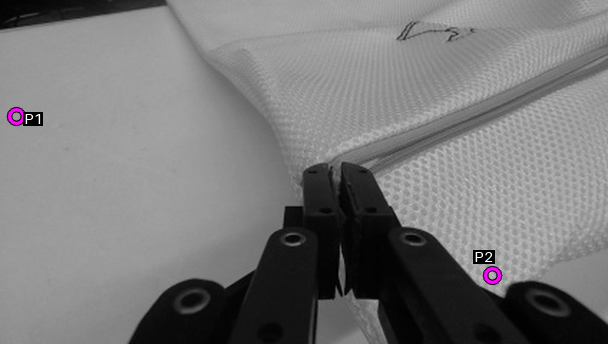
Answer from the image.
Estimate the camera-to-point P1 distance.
Approximately 23.9 centimetres.
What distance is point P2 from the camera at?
Approximately 13.9 centimetres.
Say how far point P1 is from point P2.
Approximately 33.6 centimetres.
